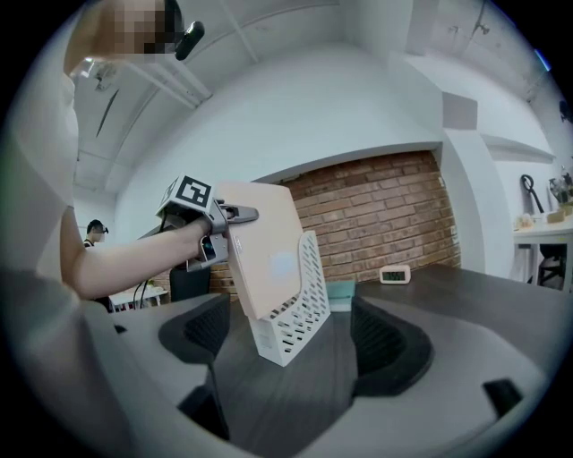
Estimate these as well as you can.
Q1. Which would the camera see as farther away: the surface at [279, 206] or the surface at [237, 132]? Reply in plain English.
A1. The surface at [237, 132] is further.

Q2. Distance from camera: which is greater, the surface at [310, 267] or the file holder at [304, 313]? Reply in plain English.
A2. The surface at [310, 267] is more distant.

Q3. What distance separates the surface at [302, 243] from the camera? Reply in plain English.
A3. Somewhere near 39 centimetres.

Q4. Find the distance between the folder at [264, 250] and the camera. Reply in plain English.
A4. 30 centimetres.

